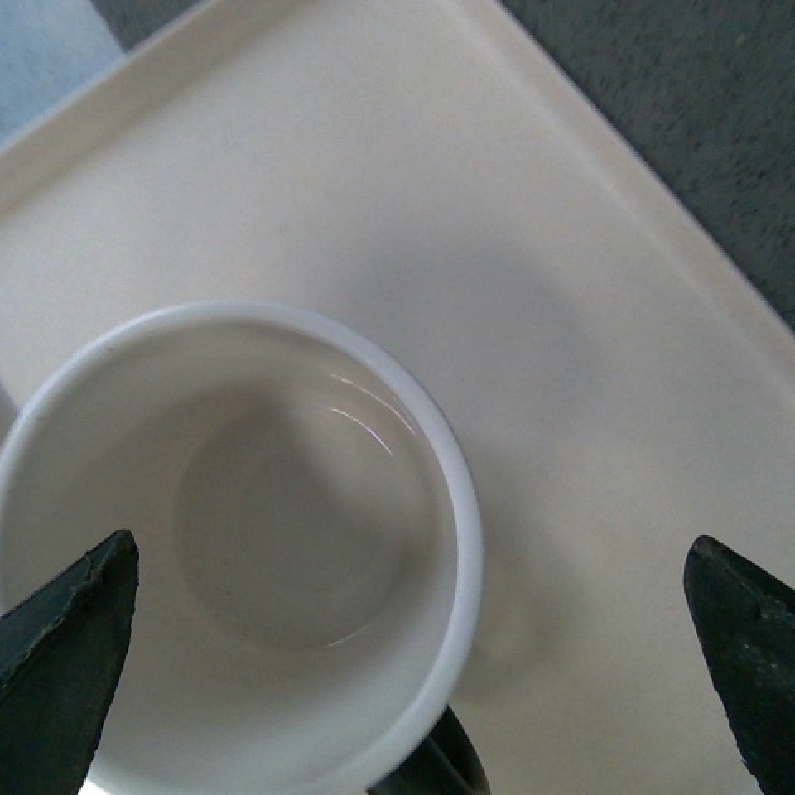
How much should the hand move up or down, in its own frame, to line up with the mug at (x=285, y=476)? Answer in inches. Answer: down 2.3 inches
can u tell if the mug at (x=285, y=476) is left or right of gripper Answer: left
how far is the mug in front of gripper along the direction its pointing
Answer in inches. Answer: 3.9 inches
